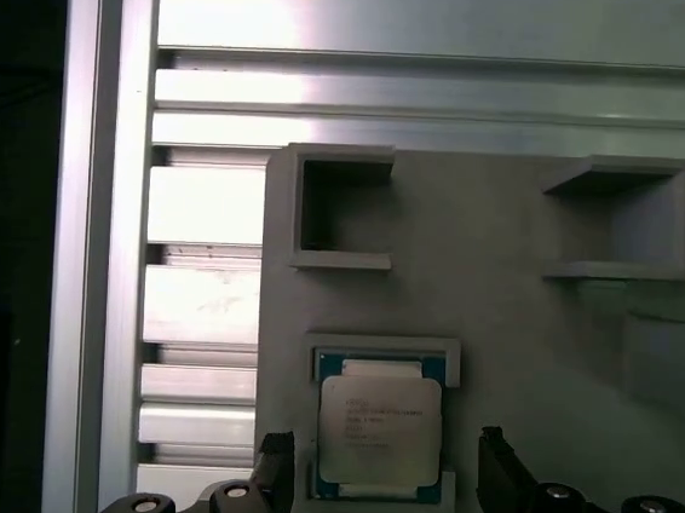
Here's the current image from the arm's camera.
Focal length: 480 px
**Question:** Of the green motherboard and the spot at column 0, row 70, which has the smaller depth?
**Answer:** I can't find the green motherboard in this picture.

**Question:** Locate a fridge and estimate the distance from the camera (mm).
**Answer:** I don't see a fridge.

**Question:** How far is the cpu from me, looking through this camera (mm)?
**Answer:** The cpu sits about 168 mm away.

